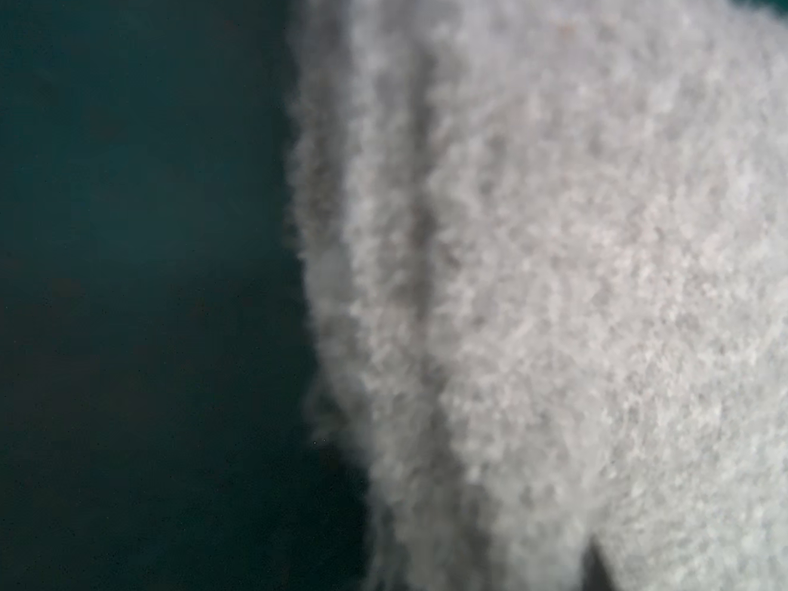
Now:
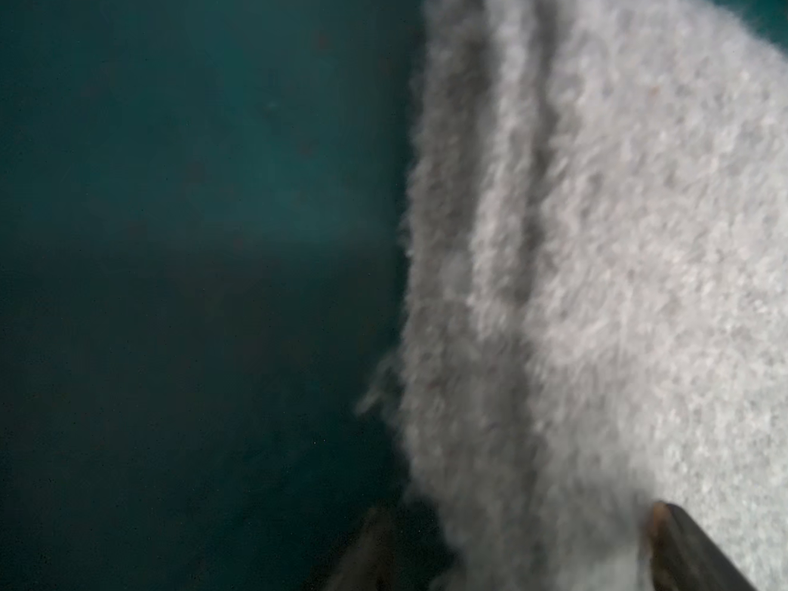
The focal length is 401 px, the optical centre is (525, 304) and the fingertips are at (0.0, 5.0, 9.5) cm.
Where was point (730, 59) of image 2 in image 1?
[667, 0]
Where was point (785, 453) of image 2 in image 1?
[738, 446]
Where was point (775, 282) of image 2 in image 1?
[725, 261]
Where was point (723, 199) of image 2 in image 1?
[661, 169]
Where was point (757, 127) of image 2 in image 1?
[699, 83]
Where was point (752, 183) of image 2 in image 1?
[695, 149]
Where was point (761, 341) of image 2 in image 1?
[710, 329]
